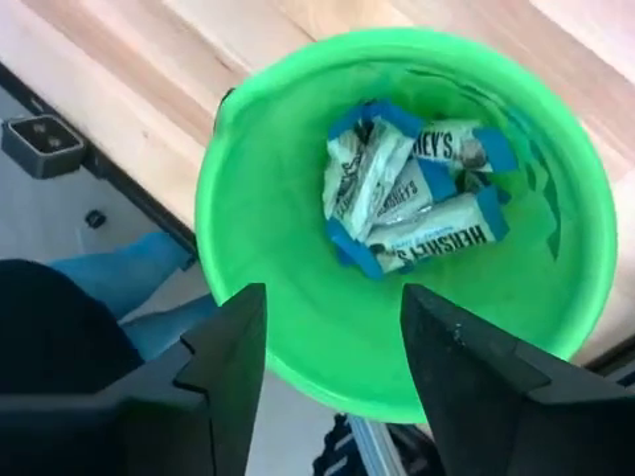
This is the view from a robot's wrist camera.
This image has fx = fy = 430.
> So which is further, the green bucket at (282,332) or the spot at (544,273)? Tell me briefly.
The green bucket at (282,332) is more distant.
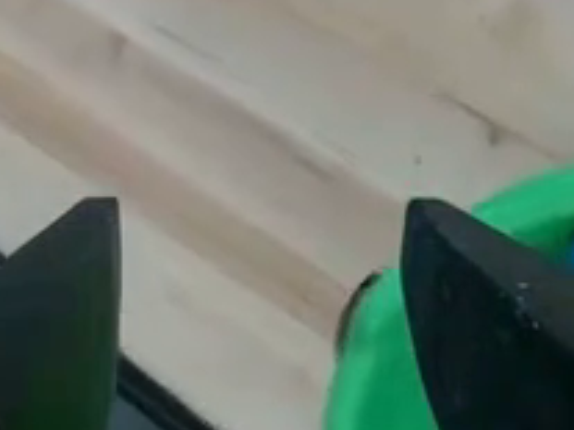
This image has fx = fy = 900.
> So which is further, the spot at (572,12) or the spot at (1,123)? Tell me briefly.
The spot at (1,123) is more distant.
